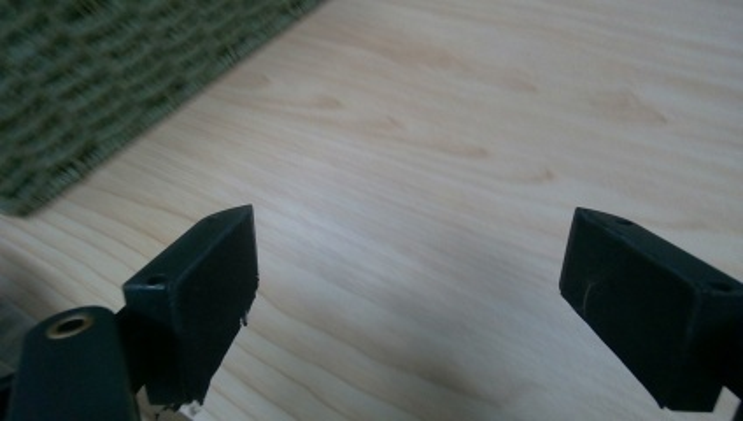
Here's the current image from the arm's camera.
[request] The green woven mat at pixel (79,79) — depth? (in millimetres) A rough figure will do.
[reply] approximately 170 mm
